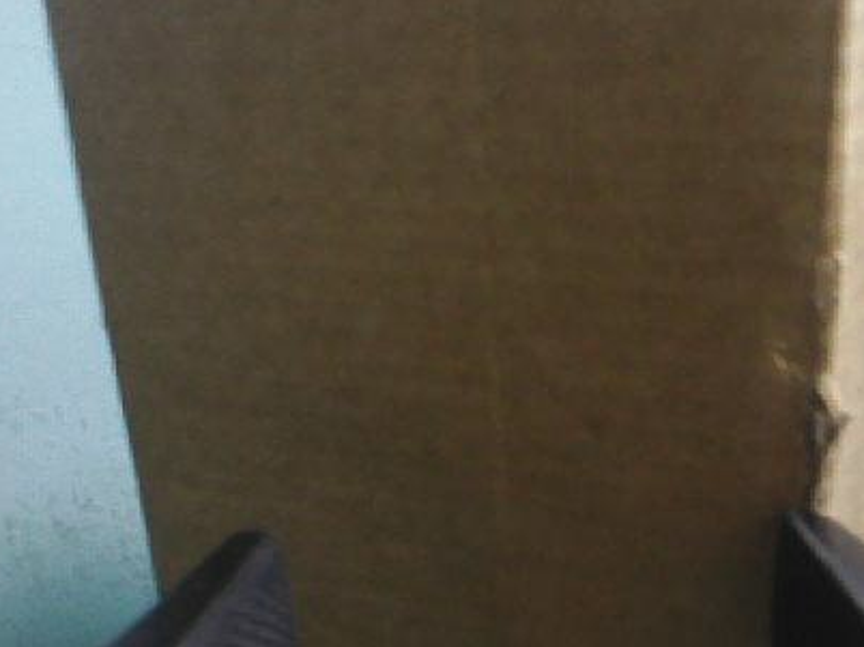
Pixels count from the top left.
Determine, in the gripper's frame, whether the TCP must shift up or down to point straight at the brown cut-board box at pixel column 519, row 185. up
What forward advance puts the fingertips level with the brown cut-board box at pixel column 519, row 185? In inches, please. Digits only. 0.6
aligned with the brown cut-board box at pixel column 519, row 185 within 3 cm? Nope.
